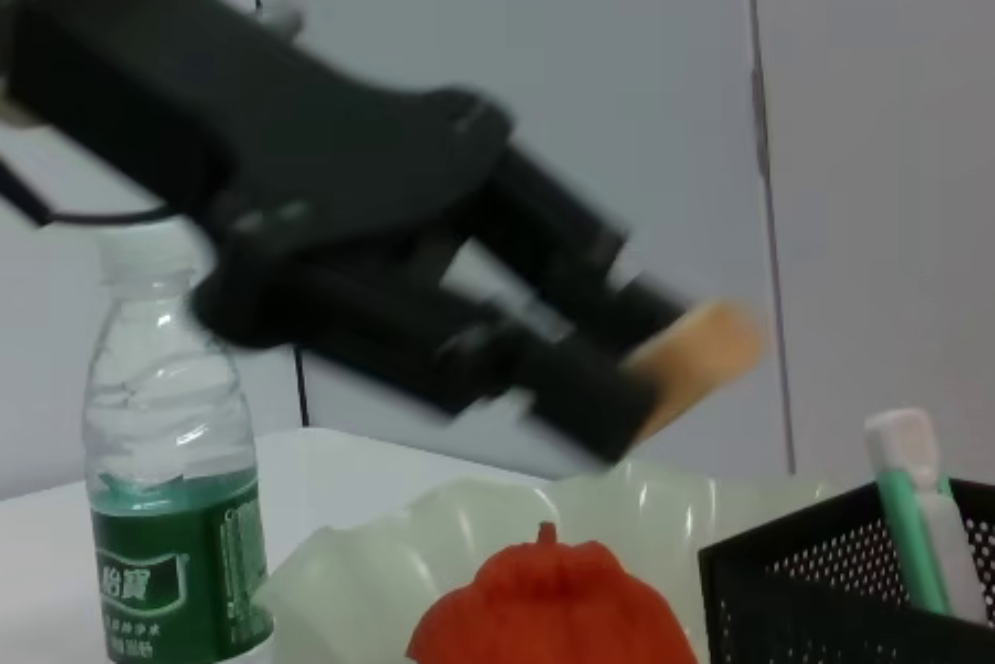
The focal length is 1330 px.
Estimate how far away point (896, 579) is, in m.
0.317
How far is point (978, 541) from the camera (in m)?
0.304
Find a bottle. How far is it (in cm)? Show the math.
Location: (168, 435)
Opposite edges: (90, 495), (257, 479)
Size in the image = sqrt((257 - 90)^2 + (495 - 479)^2) = 168 px
True size ≈ 5.8 cm
Distance = focal length * true size / size in the image = 1330 * 5.8 / 168 = 45.9 cm
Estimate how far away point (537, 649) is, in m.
0.388
